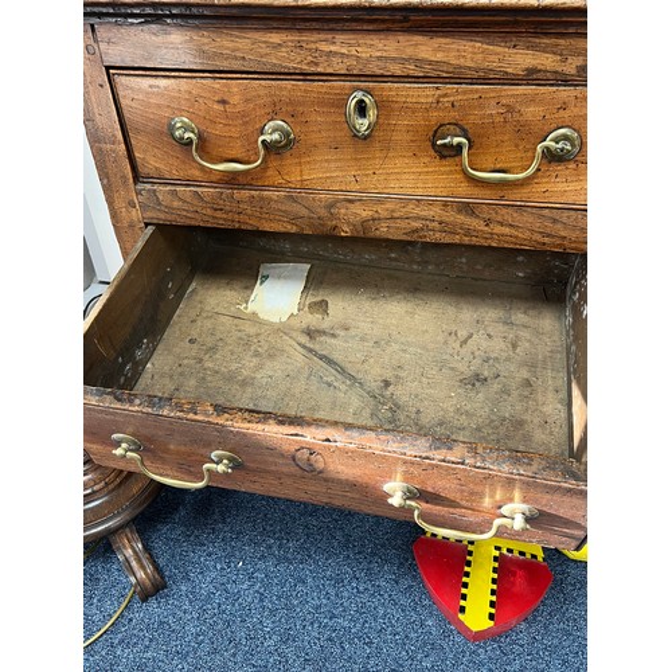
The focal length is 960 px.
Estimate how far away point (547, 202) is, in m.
0.93
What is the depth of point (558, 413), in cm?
102.2
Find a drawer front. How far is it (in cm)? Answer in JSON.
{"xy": [335, 467], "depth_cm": 86.1}
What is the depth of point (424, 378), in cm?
106.7
